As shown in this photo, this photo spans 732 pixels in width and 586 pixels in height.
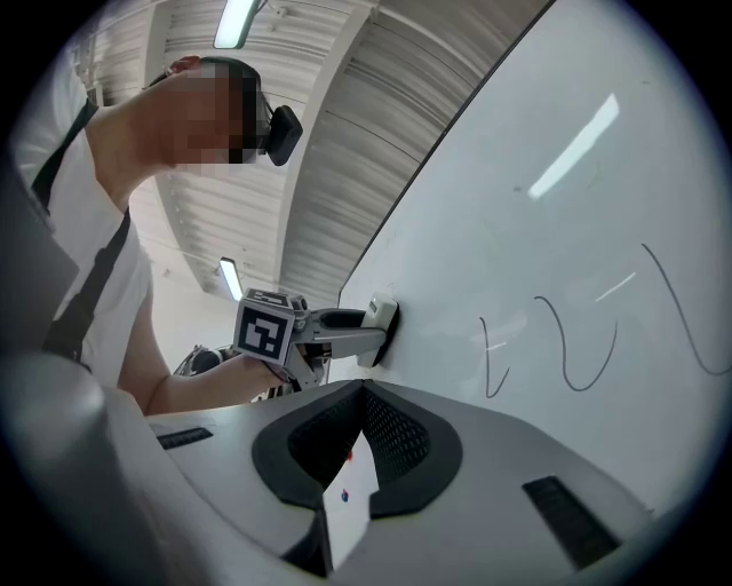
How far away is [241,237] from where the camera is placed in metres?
1.899

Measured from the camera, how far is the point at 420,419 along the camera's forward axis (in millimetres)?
64

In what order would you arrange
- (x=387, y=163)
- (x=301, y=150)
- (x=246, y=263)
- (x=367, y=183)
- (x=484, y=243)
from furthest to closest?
1. (x=246, y=263)
2. (x=367, y=183)
3. (x=387, y=163)
4. (x=301, y=150)
5. (x=484, y=243)

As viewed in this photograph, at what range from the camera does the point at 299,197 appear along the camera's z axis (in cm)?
154.0

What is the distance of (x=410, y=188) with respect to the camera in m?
0.343

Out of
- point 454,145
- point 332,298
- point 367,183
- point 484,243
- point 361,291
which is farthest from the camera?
point 332,298

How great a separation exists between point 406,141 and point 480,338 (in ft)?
5.328

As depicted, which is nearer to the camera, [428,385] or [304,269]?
[428,385]

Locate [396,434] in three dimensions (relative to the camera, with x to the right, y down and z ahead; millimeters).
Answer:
(15, 72, 72)

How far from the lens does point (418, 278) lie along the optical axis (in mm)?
236

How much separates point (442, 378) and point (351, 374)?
25.8cm

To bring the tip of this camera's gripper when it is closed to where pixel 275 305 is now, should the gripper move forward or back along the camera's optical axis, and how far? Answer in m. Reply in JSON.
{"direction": "forward", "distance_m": 0.076}

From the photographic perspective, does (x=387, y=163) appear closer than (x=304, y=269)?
Yes

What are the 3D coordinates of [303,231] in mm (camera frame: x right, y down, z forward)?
(-752, -709, 1910)

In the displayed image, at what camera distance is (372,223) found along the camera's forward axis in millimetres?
1838

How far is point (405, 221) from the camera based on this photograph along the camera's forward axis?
0.323 meters

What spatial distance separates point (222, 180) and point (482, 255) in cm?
221.4

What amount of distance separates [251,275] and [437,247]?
122.12 inches

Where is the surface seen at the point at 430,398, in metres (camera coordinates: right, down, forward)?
(0.035, 0.059, 0.084)

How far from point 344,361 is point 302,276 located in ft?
8.078

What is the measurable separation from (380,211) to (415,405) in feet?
6.105

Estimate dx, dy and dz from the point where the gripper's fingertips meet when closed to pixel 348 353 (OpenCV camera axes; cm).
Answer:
(-1.7, 2.5, 10.6)

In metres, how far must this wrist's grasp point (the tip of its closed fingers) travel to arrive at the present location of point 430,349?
0.102

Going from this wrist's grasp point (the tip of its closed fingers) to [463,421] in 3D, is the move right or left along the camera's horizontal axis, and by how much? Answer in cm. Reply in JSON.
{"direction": "right", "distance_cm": 4.9}

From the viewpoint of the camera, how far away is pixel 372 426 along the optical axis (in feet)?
0.299

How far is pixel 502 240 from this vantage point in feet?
0.411

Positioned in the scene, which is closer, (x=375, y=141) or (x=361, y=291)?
(x=361, y=291)
